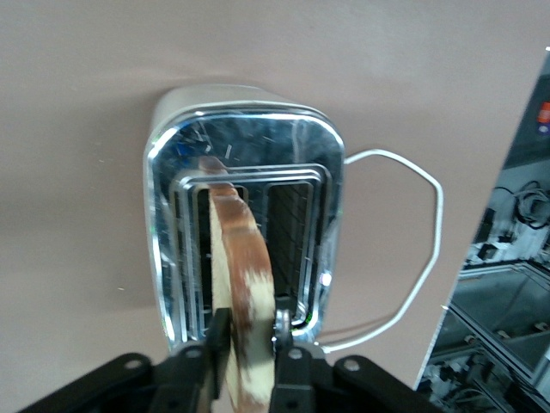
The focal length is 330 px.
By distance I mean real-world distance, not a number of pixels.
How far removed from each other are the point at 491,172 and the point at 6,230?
2.336ft

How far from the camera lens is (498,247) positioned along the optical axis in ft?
5.54

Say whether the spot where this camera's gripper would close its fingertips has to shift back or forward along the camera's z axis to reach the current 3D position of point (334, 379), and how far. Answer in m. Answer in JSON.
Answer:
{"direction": "back", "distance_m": 0.055}

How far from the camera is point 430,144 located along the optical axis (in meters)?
0.51

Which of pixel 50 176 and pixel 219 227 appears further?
pixel 50 176

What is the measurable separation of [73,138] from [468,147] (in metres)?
0.56

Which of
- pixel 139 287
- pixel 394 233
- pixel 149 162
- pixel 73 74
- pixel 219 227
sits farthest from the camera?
pixel 394 233

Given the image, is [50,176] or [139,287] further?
[139,287]

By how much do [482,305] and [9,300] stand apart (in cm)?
233.1

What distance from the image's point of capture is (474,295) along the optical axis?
1964 millimetres

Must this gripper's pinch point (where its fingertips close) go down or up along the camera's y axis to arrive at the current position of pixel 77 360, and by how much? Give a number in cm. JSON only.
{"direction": "down", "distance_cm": 15.9}

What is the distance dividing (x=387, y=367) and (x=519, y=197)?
4.371ft

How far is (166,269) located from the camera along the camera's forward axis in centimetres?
25.7

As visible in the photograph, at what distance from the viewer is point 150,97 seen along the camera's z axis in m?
0.36

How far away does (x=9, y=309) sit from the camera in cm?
41.1

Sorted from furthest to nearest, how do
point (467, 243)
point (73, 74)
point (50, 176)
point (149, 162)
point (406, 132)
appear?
point (467, 243) → point (406, 132) → point (50, 176) → point (73, 74) → point (149, 162)

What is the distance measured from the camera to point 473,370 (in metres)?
2.14

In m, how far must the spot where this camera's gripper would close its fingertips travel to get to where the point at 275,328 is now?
0.03

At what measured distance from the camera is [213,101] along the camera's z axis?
23.0 centimetres

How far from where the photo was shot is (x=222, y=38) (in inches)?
14.28

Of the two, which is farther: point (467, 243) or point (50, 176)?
point (467, 243)

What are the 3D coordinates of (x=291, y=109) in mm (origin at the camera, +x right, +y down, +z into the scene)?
(10, -70, 238)

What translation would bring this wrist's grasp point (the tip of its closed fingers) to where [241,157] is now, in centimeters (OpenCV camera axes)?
(-1.5, -9.5, 7.2)

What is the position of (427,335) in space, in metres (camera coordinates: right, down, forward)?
(0.322, 0.275, 0.709)

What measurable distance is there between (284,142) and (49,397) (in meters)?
0.19

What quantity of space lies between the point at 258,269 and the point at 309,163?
127mm

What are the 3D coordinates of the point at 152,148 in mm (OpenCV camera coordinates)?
(-82, -39, 218)
